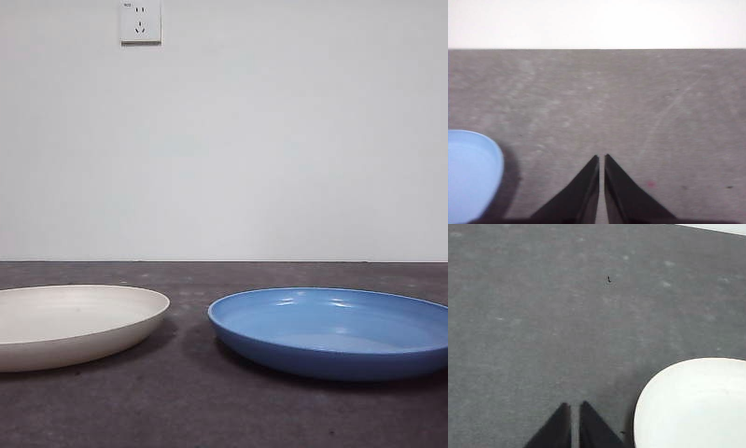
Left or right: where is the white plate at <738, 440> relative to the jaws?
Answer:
right
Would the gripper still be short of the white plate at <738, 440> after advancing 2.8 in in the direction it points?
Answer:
yes
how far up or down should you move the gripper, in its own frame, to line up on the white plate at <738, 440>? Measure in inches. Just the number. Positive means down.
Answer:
4.5
